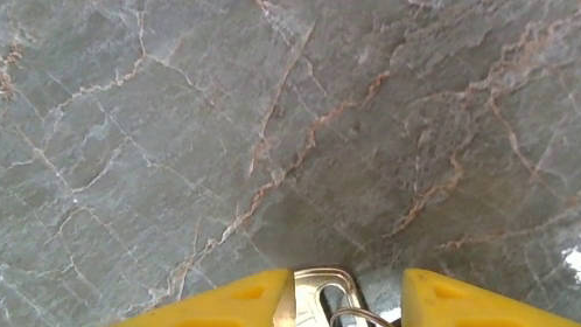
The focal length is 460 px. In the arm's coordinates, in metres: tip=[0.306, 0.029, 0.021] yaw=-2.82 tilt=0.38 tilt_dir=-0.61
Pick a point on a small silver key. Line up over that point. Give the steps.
Small silver key: pixel (316, 314)
Spot straight below the gripper: (357, 271)
Error right in the image: about -0.009 m
Error up in the image: about -0.012 m
Image right, in the arm's axes = (cos(yaw), sin(yaw)) = (cos(-2.82), sin(-2.82)) = (-0.949, -0.316)
Image up, in the arm's axes = (-sin(yaw), cos(yaw)) = (0.316, -0.949)
Move = error right * image right + error up * image up = -0.009 * (-0.949, -0.316) + (-0.012) * (0.316, -0.949) = (0.005, 0.014) m
New position = tip + move = (0.306, 0.029) + (0.005, 0.014) = (0.311, 0.043) m
Length of the move = sqrt(0.005^2 + 0.014^2) = 0.015 m
Lined up to begin with (within 0.02 m)? 0.015 < 0.02, so yes
